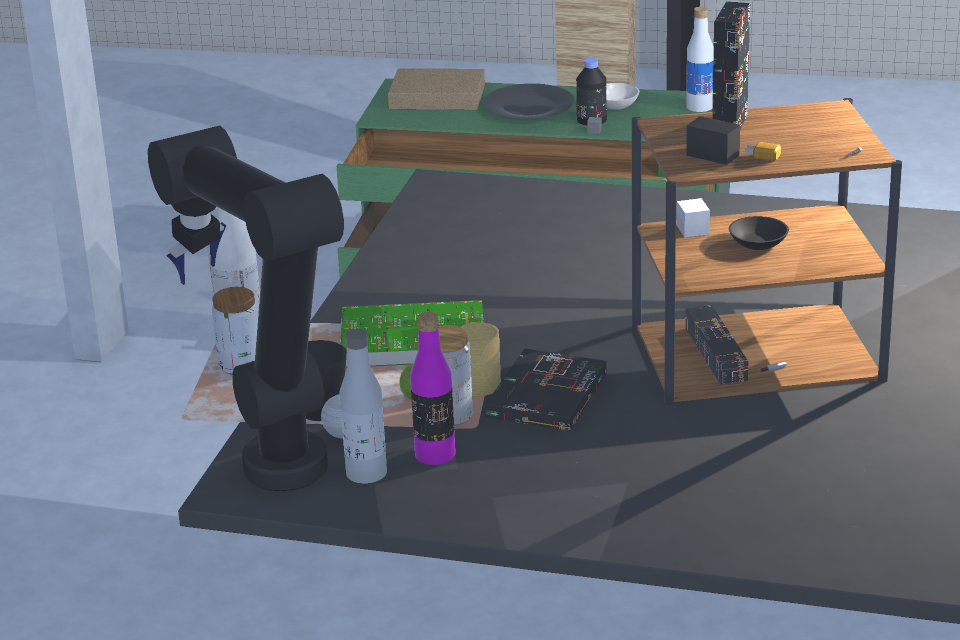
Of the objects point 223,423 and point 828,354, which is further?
point 223,423

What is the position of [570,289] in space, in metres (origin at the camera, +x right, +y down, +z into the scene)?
(0.153, -0.052, 3.504)

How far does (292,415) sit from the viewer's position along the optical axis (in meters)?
2.960

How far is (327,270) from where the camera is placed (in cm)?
500.8

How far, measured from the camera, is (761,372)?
10.565 ft

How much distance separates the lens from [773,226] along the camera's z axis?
322.5 centimetres

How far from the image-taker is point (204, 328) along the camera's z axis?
4.772 metres

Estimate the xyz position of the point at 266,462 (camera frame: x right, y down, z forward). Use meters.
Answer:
(-0.309, 0.206, 2.992)

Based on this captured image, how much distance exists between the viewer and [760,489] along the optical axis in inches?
115.99

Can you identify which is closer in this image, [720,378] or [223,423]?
[720,378]

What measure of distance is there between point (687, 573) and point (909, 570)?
29.5cm

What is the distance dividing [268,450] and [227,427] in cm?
141.3

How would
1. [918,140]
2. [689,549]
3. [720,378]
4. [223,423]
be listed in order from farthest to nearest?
[918,140] > [223,423] > [720,378] > [689,549]

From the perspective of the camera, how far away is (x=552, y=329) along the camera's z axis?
338.3 cm

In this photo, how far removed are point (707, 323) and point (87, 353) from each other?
72.38 inches

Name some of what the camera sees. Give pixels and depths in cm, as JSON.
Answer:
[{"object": "plug", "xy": [764, 151], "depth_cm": 303.7}]

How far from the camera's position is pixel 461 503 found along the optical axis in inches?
115.85

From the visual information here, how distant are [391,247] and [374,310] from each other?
0.286 meters
